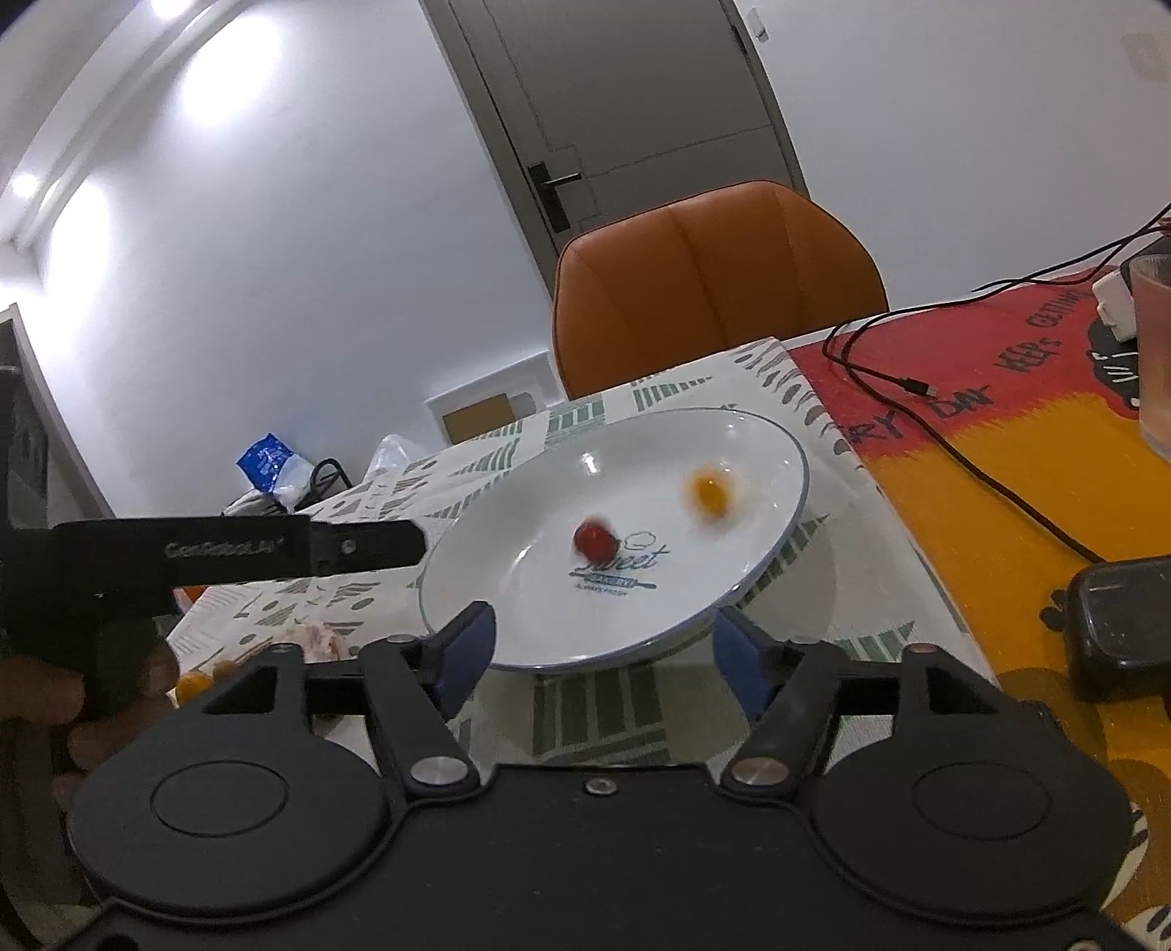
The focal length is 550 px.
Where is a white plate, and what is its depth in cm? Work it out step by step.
Location: (563, 615)
Edge pixels: (429, 629), (805, 458)
Size in pixels = sqrt((805 - 429)^2 + (629 - 458)^2) = 413 px
Actual size: about 19.2 cm
Distance = focal length * actual size / size in pixels = 550 * 19.2 / 413 = 25.6 cm
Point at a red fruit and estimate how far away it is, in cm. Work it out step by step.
Location: (595, 540)
Edge pixels: (579, 525), (612, 558)
Size in pixels = sqrt((612 - 579)^2 + (558 - 525)^2) = 47 px
Actual size: about 2.5 cm
Distance = focal length * actual size / size in pixels = 550 * 2.5 / 47 = 29.3 cm
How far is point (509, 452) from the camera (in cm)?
49.5
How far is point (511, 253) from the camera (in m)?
1.58
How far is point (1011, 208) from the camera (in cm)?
59.7
